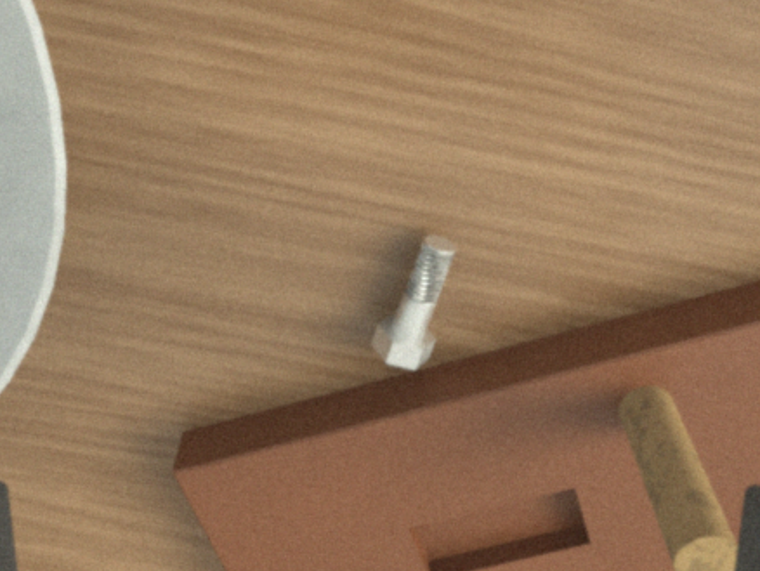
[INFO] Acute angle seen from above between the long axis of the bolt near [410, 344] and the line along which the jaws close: 74 degrees
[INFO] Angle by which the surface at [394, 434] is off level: 0 degrees
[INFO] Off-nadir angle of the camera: 30 degrees
